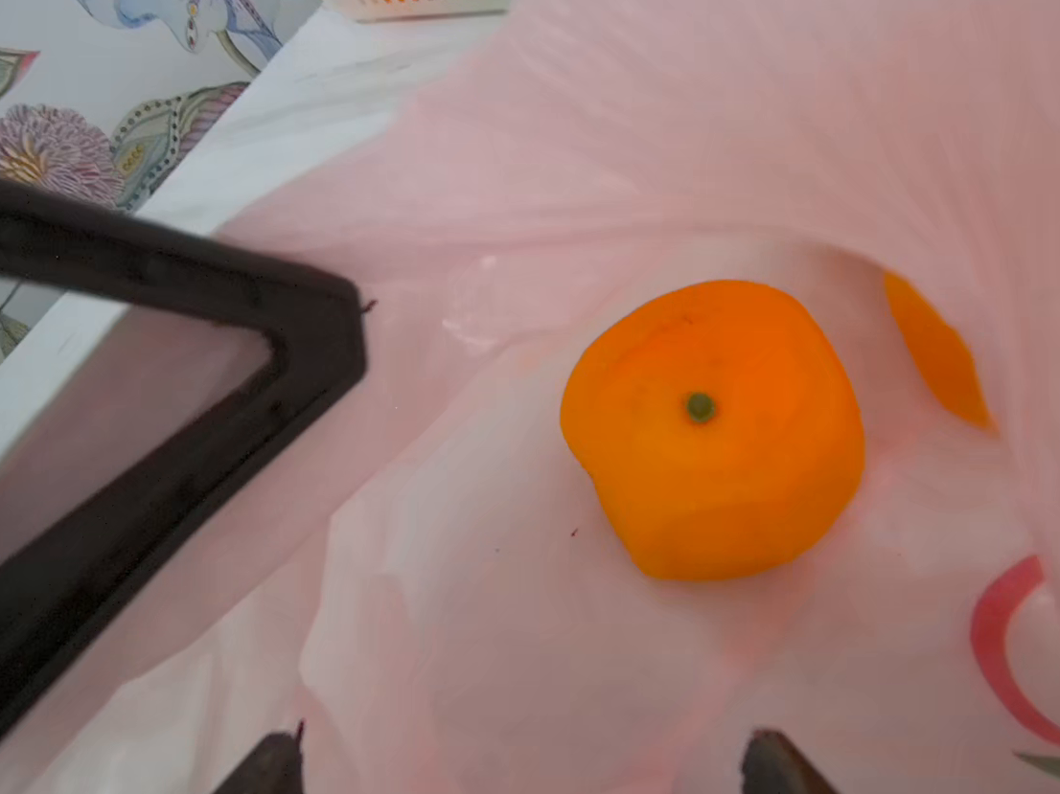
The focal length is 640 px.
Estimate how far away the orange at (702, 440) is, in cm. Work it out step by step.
Actual size: about 6.8 cm
Opposite edges: (599, 497), (840, 365)
Apparent size = sqrt((840 - 599)^2 + (497 - 365)^2) = 275 px
Depth = focal length * actual size / apparent size = 640 * 6.8 / 275 = 15.8 cm
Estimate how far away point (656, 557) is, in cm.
17.5
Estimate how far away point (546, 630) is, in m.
0.19
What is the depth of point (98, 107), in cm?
44.0
